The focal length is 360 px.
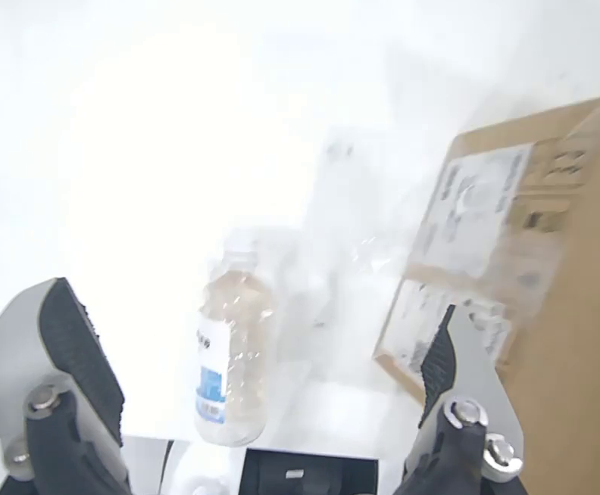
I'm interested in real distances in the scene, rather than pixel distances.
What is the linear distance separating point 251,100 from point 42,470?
312 millimetres

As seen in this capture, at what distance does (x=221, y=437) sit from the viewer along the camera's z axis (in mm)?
287

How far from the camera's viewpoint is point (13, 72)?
0.889 feet

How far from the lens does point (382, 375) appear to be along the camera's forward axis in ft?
1.273

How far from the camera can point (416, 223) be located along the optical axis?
0.375 meters

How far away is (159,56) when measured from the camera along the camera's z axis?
299 mm

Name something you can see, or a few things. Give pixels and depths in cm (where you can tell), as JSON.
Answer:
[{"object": "box", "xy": [557, 312]}, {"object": "bottle", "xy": [235, 357], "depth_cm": 28.5}]

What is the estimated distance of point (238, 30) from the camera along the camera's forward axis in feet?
1.028

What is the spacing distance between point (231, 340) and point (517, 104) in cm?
36.0

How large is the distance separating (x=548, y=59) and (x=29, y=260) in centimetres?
52.8

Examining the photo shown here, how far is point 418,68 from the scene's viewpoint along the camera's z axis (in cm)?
35.8

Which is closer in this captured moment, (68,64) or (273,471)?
(68,64)

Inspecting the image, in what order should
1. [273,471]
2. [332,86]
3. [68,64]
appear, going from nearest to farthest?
1. [68,64]
2. [332,86]
3. [273,471]

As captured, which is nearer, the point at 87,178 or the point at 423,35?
the point at 87,178

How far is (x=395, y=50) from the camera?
35.0 cm

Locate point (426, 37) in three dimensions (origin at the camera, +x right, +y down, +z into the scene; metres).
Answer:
(0.114, -0.190, 0.356)

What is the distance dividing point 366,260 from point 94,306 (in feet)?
0.856

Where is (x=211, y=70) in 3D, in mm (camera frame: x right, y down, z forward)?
(-74, -148, 311)
